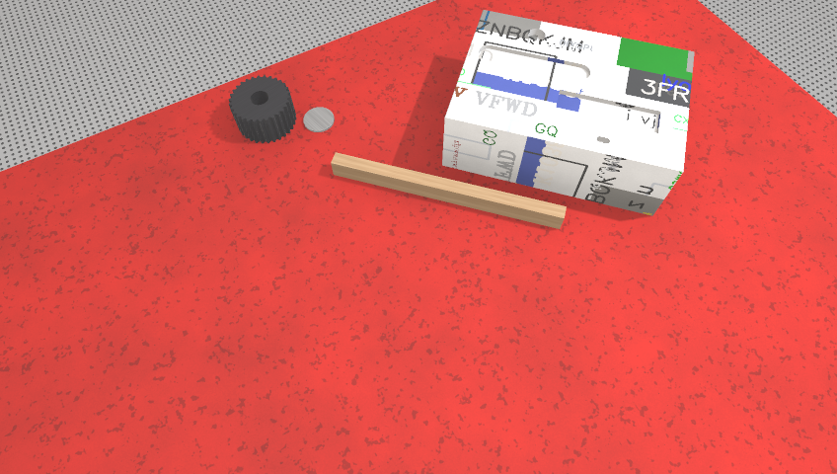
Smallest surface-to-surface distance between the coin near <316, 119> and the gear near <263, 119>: 0.5 centimetres
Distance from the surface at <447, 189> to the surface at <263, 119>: 12.9 centimetres
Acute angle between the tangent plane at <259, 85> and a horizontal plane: 0 degrees
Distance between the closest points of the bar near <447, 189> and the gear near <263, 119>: 4.4 centimetres
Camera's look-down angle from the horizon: 61 degrees
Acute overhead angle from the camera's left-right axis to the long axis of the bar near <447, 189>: 16 degrees
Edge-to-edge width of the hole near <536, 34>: 1.1 centimetres
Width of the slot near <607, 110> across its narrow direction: 1.7 centimetres
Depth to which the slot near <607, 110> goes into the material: 0.3 centimetres
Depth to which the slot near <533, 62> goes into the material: 0.3 centimetres
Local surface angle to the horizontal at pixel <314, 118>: 0 degrees
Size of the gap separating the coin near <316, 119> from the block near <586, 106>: 8.2 centimetres
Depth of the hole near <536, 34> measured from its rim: 0.5 centimetres
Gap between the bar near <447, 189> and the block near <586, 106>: 1.7 centimetres
